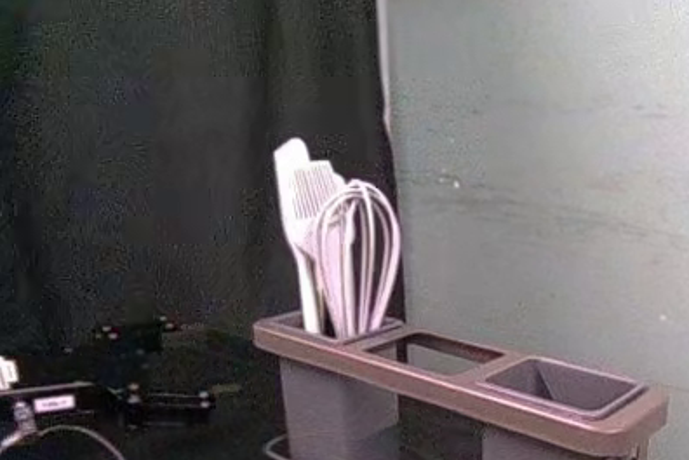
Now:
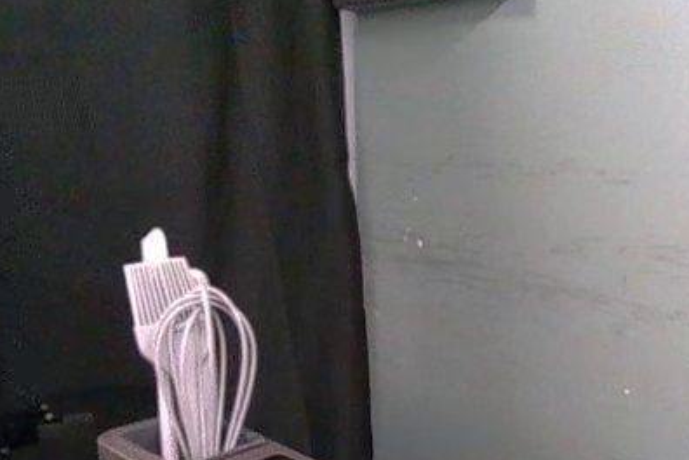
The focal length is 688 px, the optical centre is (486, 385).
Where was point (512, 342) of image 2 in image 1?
[549, 276]
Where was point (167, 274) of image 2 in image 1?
[316, 176]
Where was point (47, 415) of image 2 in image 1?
[167, 325]
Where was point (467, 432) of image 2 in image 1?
hidden
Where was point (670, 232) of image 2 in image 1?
out of view
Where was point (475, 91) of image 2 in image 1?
[513, 32]
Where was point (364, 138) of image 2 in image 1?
[399, 83]
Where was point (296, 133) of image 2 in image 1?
[335, 78]
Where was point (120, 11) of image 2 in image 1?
out of view
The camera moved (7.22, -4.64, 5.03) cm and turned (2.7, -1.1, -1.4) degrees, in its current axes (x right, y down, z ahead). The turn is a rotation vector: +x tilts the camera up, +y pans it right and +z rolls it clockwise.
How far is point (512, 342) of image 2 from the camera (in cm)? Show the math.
Same point in image 1: (549, 276)
Lens distortion: small
Corrected for the turn = (549, 276) rotated by (-2.7, 1.1, 1.4) degrees = (564, 311)
Parallax in x = 564 - 512 = 52 px
Pixels from centre = 564 - 486 = 78 px
Depth = (focal length × move right - pixels from centre × move ahead) / parallax = (688 × 7.22 - 78 × 5.03) / 52 = (4967.36 - 392.34) / 52 = 4575.02 / 52 = 88.0 cm
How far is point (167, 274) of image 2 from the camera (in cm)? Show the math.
Same point in image 1: (316, 176)
Lens distortion: small
Corrected for the turn = (316, 176) rotated by (-2.7, 1.1, 1.4) degrees = (337, 208)
Parallax in x = 337 - 167 = 170 px
Pixels from centre = 337 - 486 = -149 px
Depth = (focal length × move right - pixels from centre × move ahead) / parallax = (688 × 7.22 - (-149) × 5.03) / 170 = (4967.36 - (-749.47)) / 170 = 5716.83 / 170 = 33.6 cm
